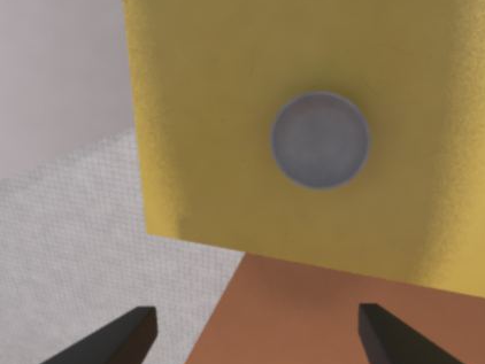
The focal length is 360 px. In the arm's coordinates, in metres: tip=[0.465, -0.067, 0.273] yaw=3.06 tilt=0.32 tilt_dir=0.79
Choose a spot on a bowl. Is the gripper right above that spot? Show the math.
Bowl: at (320, 140)
Spot straight below the gripper: (322, 149)
Error right in the image ≈ -0.002 m
Error up in the image ≈ 0.009 m
Image right, in the arm's axes = (cos(yaw), sin(yaw)) = (cos(3.06), sin(3.06)) = (-0.997, 0.082)
Image up, in the arm's axes = (-sin(yaw), cos(yaw)) = (-0.082, -0.997)
Move = error right × image right + error up × image up = -0.002 × (-0.997, 0.082) + 0.009 × (-0.082, -0.997) = (0.001, -0.009) m
New position = tip + move = (0.465, -0.067) + (0.001, -0.009) = (0.466, -0.076) m
Distance to move = √(0.001² + (-0.009)²) = 0.009 m
Lined up (within 0.02 m)? 0.009 < 0.02, so yes
